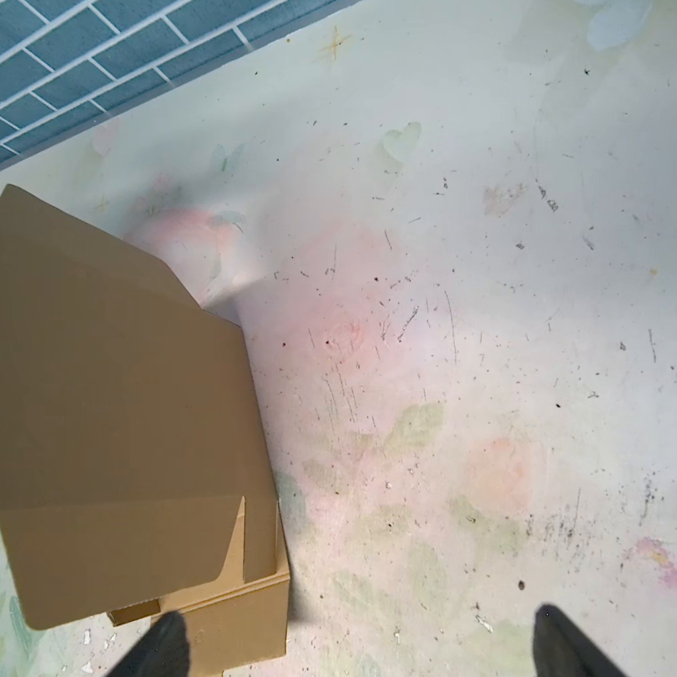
1. The box seen at (35,372), relative to the gripper: left side or right side?
A: left
B: right
A
2. find the forward offset of the box seen at (35,372) from the fingertips along the approach axis
A: 55 mm
B: 216 mm
C: 86 mm
D: 137 mm
D
